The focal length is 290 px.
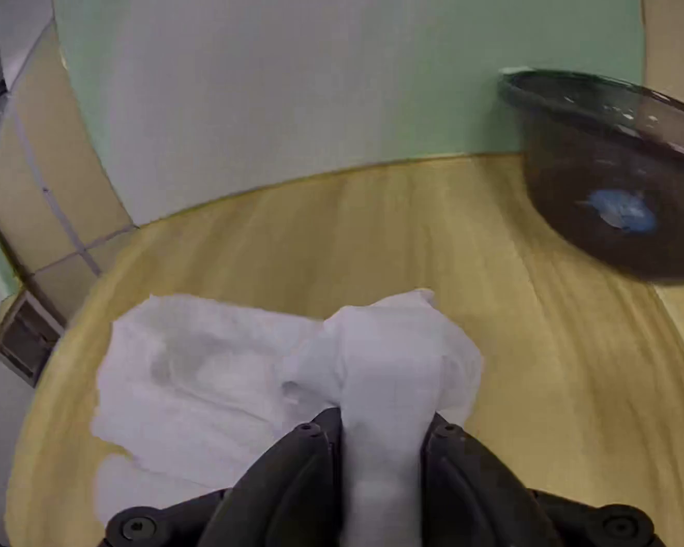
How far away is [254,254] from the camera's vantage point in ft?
1.26

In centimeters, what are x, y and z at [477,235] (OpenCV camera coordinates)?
(14.7, -4.4, 29.8)

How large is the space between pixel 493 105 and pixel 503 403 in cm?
44.4

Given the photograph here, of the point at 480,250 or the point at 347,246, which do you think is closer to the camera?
the point at 480,250

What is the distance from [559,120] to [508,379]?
0.20 meters

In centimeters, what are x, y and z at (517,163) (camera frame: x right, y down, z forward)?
(27.4, -18.1, 39.3)

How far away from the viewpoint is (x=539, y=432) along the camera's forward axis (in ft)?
0.47

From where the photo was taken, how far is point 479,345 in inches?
8.06

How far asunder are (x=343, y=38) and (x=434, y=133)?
0.705 ft

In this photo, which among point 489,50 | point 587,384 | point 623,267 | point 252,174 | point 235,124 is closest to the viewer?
point 587,384

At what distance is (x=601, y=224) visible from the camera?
0.19m

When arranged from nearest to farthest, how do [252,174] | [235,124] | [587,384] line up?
[587,384], [235,124], [252,174]

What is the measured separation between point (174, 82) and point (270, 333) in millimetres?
498

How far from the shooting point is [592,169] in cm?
16.1

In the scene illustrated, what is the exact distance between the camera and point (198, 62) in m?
0.39

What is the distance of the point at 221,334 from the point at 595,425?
0.30 m

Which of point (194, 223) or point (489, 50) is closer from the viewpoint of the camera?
point (489, 50)

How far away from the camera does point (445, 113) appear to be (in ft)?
1.35

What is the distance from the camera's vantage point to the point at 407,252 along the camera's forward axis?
0.31 meters

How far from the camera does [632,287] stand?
186 mm

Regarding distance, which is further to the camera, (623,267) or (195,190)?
(195,190)

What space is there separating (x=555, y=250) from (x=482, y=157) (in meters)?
0.25

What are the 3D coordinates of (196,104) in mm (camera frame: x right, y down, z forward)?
(-270, -302, 438)
